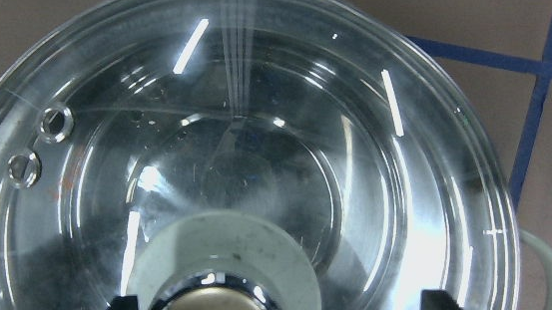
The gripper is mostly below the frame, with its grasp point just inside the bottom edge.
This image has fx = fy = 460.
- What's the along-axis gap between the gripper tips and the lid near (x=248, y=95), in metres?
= 0.076
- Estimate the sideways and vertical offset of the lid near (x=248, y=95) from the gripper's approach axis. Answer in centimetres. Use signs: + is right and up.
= (-1.0, 7.0)
